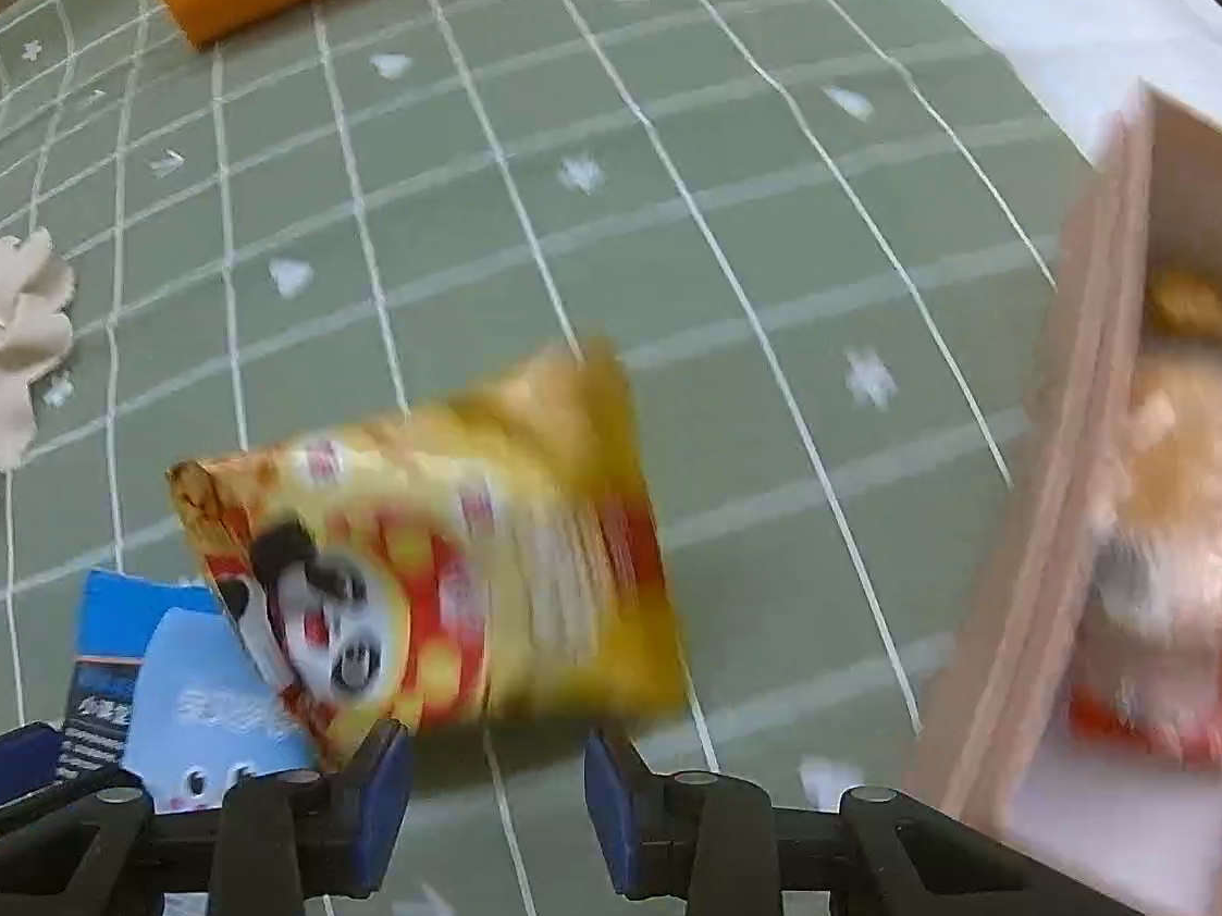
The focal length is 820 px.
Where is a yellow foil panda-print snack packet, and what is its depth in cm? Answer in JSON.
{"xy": [441, 554], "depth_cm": 17.0}
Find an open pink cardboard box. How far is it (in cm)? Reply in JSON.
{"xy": [1061, 510], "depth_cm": 12.3}
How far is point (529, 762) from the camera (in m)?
0.19
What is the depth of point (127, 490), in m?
0.24
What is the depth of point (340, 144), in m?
0.27
